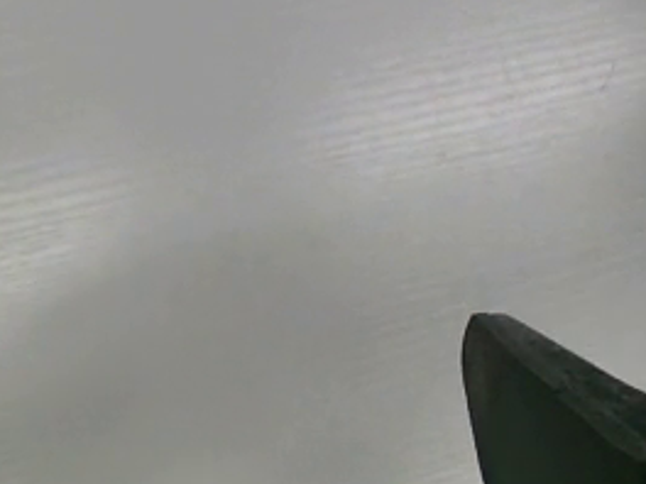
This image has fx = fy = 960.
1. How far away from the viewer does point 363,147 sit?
34.1 cm.
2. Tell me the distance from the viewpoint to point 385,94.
34.3 cm.
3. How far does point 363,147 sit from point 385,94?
2.1 cm.
